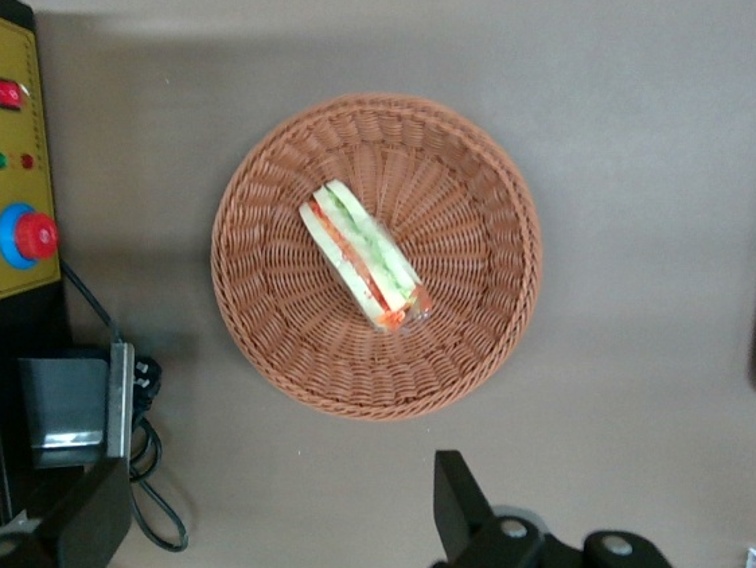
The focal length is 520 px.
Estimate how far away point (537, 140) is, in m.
0.49
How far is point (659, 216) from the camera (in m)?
0.50
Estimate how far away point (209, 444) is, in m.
0.56
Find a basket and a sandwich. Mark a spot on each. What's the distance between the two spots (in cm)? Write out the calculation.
Basket: pixel (490, 315), depth ≈ 49.1 cm
Sandwich: pixel (366, 255), depth ≈ 41.9 cm
Difference in the image plane ≈ 12.9 cm
Depth difference = 49.1 - 41.9 = 7.2 cm
Distance = sqrt(difference in the image plane^2 + depth difference^2) = sqrt(12.9^2 + 7.2^2) = 14.8 cm
